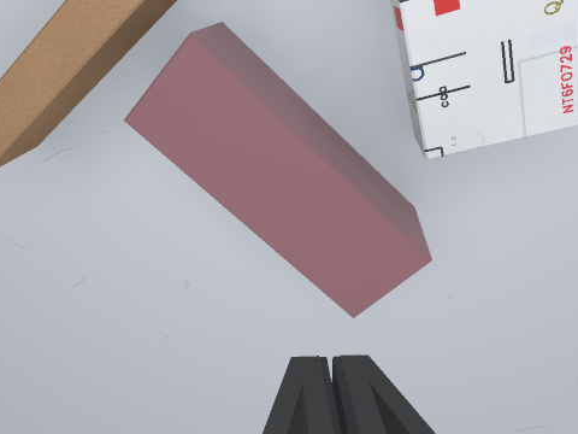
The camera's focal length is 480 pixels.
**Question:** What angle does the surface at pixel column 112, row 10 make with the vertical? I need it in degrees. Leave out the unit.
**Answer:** 90

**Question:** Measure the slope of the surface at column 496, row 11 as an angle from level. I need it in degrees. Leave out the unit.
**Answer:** 0

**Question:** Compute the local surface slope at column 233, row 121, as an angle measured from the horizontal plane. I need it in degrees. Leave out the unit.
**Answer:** 0

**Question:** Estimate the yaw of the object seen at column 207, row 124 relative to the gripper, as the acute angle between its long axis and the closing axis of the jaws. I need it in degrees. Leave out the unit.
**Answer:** 44

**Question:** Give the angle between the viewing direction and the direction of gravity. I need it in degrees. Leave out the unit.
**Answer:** 26

